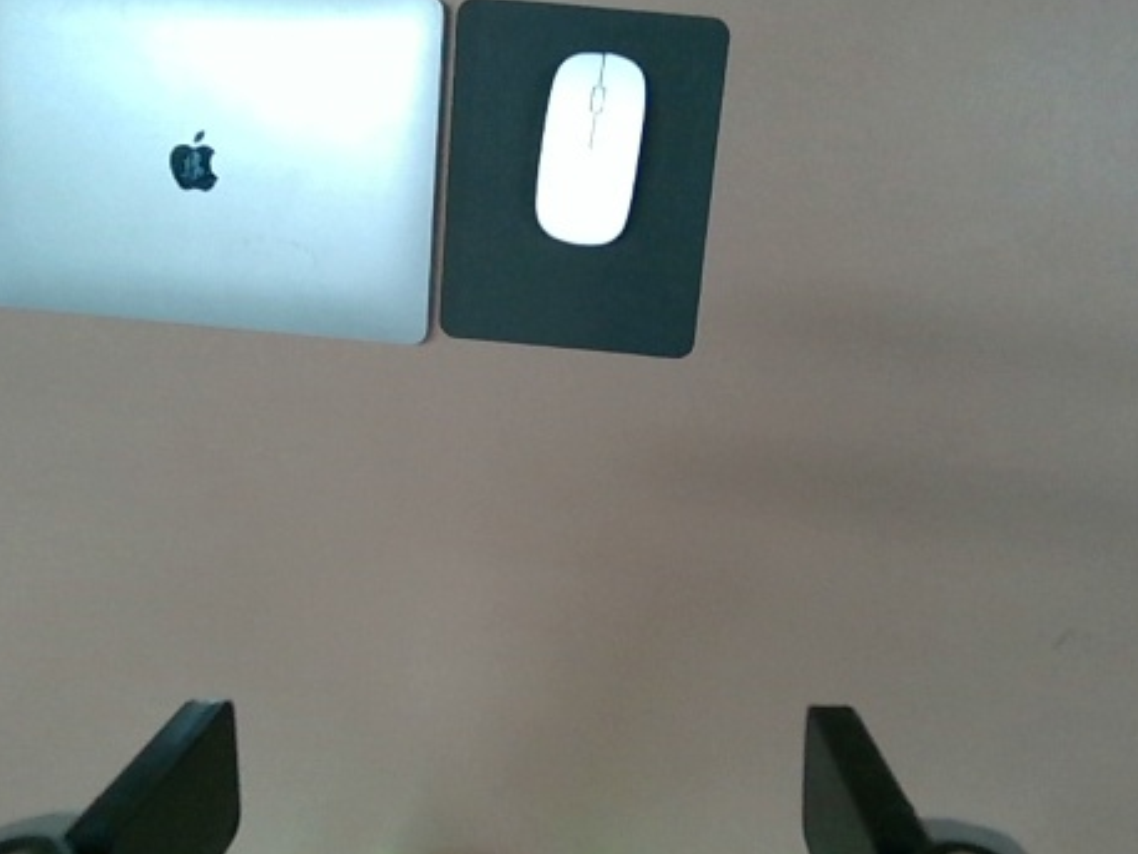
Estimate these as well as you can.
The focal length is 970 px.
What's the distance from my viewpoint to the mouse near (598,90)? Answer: About 57.7 centimetres.
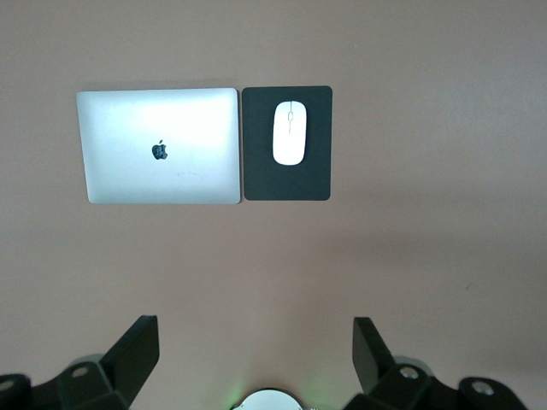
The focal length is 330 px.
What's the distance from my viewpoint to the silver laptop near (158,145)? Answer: About 62.5 centimetres.
